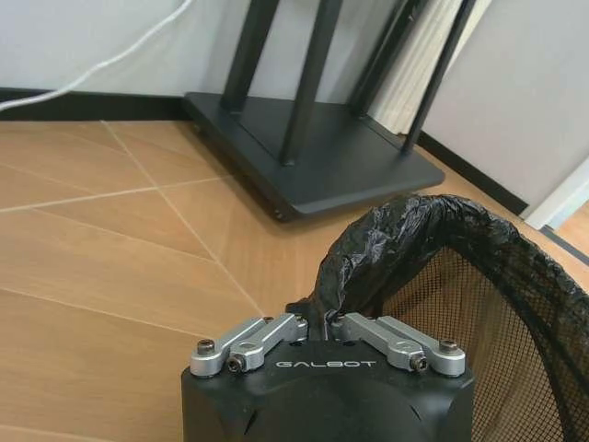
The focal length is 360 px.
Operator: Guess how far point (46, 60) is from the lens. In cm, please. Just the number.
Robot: 62.6
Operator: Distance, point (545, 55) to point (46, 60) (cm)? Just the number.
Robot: 144.2
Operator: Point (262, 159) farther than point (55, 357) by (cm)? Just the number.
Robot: 33.3
